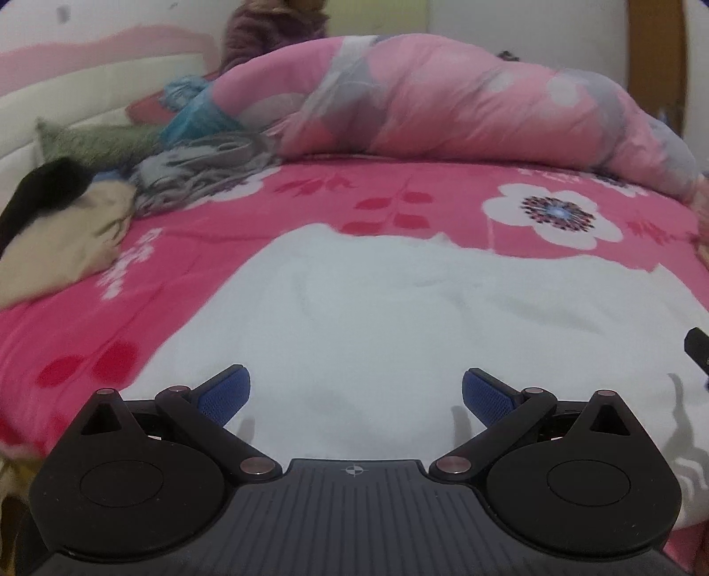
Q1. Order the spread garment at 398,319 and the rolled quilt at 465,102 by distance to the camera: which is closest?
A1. the spread garment

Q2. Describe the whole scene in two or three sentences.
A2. A white piece of cloth, which looks like a garment, is spread out on a bed with a bright pink floral cover. A bulky pastel quilt lies across the far side, and assorted fabric items are piled at the left. Black gripper parts with blue pads are visible at the bottom of the view.

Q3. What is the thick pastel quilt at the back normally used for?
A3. It is normally used to keep someone warm in bed.

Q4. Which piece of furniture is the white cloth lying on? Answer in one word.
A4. Bed

